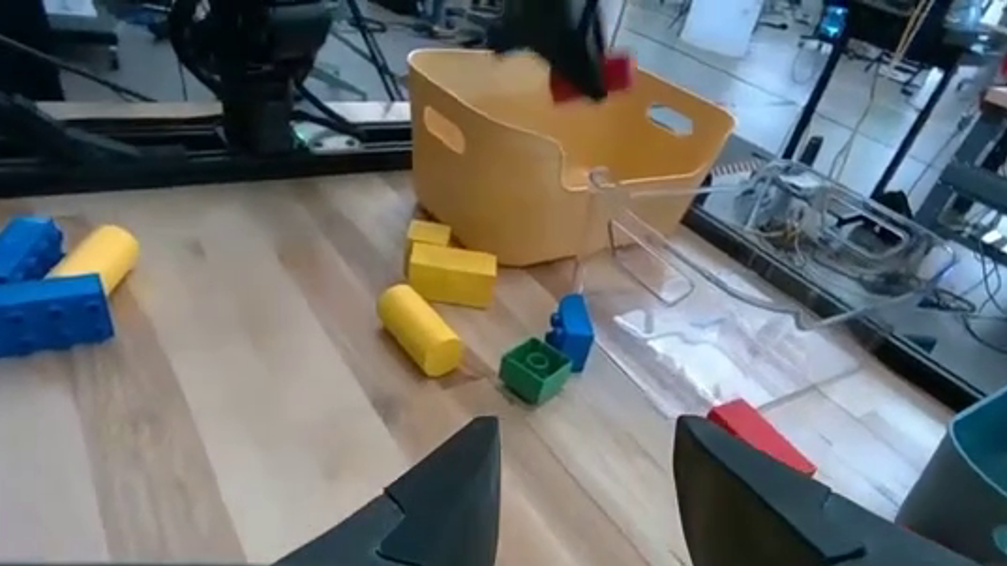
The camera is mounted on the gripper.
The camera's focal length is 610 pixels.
In a horizontally flipped copy of this photo, which side would the tall blue block at pixel column 569, row 336 be on compared with the yellow cylinder at pixel column 411, row 319, left or right? Left
Seen by the camera, which item is not farther right, the tall blue block at pixel column 569, row 336 or the yellow cylinder at pixel column 411, row 319? The yellow cylinder
